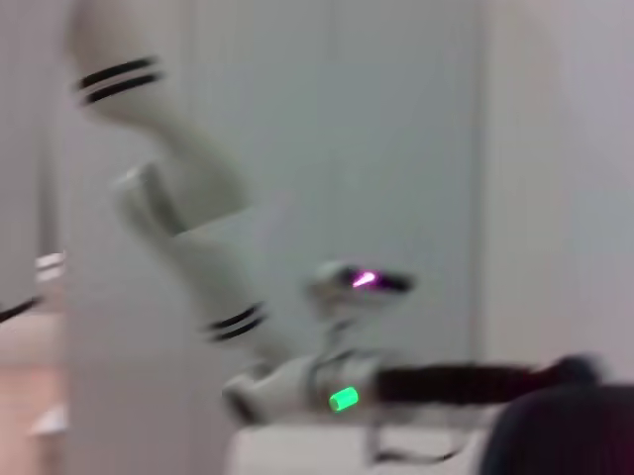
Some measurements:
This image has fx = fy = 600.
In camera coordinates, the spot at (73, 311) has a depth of 1.50 m.
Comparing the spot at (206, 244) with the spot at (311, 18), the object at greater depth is the spot at (311, 18).
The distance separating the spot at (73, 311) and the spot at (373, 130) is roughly 0.86 m.
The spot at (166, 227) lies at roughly 0.52 m from the camera.
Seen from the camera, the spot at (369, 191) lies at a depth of 1.39 m.
